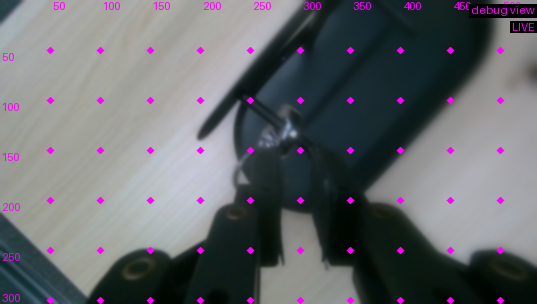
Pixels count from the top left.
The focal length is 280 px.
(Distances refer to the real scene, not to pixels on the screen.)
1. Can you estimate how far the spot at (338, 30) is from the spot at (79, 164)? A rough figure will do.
12 inches.
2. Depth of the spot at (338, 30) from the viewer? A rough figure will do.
11 inches.
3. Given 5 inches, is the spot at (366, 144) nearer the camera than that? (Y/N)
N.
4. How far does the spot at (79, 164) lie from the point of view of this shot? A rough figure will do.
12 inches.
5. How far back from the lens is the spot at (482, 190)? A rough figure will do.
11 inches.
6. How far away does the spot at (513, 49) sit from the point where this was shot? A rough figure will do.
11 inches.
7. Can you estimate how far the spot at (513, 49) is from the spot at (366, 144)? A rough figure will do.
7 inches.
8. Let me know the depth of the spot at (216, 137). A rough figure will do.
12 inches.
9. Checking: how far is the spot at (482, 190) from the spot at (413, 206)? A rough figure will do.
3 inches.
